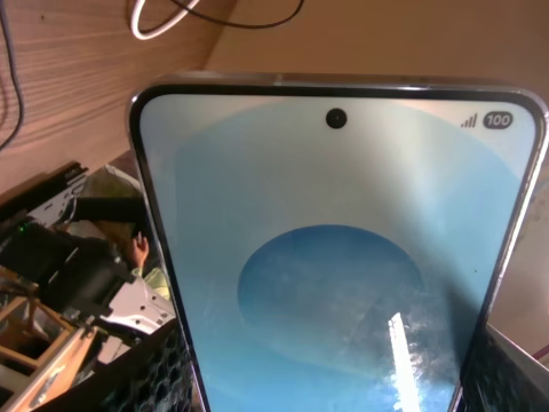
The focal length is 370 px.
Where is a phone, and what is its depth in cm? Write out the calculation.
Location: (336, 190)
Opposite edges: (157, 243), (512, 243)
Span in the image = 512 - 157 = 355 px
Real span ≈ 7.1 cm
Distance = focal length * real span / span in the image = 370 * 7.1 / 355 = 7.4 cm
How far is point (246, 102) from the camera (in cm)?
6.3
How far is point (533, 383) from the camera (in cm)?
6.2
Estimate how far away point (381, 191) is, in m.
0.069
